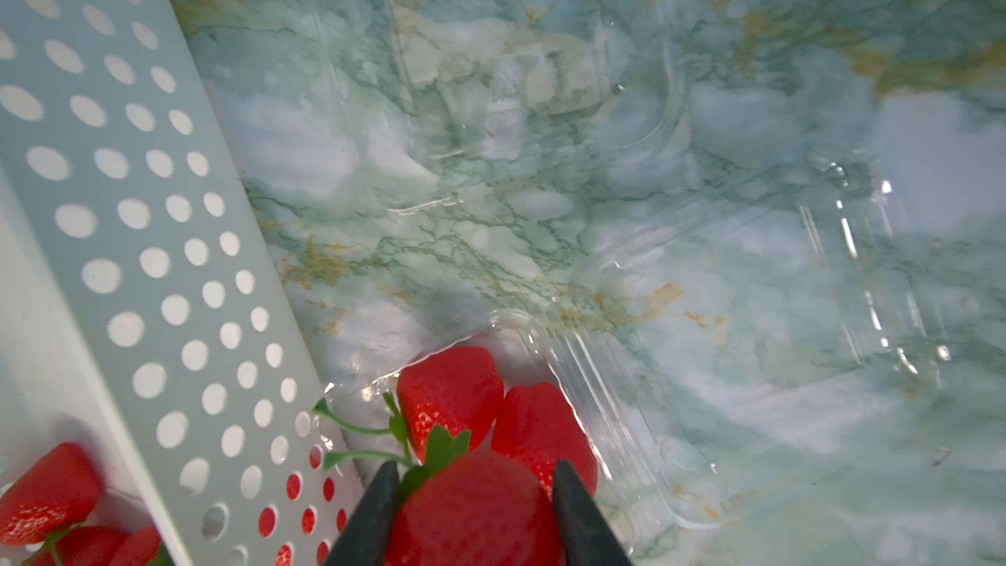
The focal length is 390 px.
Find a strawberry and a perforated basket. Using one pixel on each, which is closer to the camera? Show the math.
Strawberry: at (50, 498), depth ≈ 20.8 cm
Perforated basket: at (82, 305), depth ≈ 10.4 cm
Compare the depths: 10.4 < 20.8
Answer: perforated basket
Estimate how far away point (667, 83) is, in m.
0.137
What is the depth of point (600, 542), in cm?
6.3
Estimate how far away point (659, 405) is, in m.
0.159
